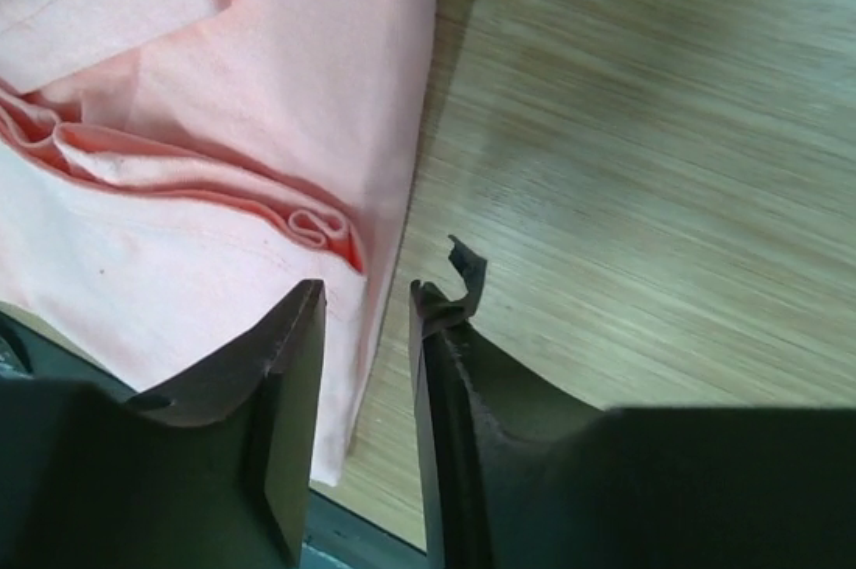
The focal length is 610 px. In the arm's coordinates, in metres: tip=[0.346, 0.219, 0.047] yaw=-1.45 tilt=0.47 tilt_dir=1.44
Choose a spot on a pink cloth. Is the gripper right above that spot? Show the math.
Pink cloth: pixel (153, 56)
Going straight down, the gripper lands at: (407, 226)
Gap right in the image ≈ -0.071 m
Gap up in the image ≈ 0.037 m
Image right, in the arm's axes = (cos(yaw), sin(yaw)) = (cos(-1.45), sin(-1.45)) = (0.121, -0.993)
Image up, in the arm's axes = (-sin(yaw), cos(yaw)) = (0.993, 0.121)
Move = gap right × image right + gap up × image up = -0.071 × (0.121, -0.993) + 0.037 × (0.993, 0.121) = (0.028, 0.075) m
Target = tip + move = (0.346, 0.219) + (0.028, 0.075) = (0.374, 0.294) m
Distance to move = √(0.028² + 0.075²) = 0.080 m
Lined up (within 0.02 m)? 0.080 ≥ 0.02, so no
